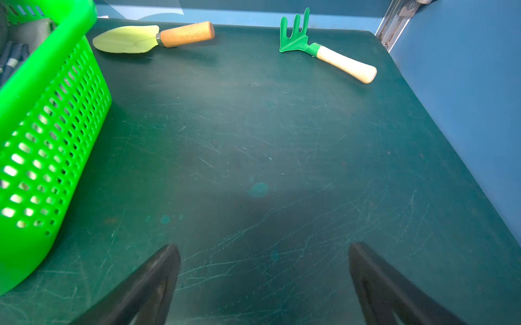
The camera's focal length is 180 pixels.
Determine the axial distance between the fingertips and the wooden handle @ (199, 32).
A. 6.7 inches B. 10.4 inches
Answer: B.
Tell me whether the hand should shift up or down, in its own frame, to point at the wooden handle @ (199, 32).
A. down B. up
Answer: B.
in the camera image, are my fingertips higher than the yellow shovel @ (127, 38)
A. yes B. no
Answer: B.
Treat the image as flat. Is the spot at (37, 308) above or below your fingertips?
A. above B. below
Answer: B.
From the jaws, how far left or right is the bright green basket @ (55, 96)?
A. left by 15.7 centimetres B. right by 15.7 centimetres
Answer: A.
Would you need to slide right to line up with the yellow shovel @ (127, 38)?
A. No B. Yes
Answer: A.
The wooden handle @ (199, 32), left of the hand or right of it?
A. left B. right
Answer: A.
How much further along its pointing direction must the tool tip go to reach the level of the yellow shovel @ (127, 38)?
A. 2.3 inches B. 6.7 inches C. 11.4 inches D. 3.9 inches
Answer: C.
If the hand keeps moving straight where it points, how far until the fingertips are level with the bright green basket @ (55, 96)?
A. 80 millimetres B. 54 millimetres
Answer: A.
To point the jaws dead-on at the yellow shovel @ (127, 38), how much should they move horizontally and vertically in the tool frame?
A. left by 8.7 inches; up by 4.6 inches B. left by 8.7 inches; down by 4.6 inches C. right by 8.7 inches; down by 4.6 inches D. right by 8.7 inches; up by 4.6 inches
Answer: A.
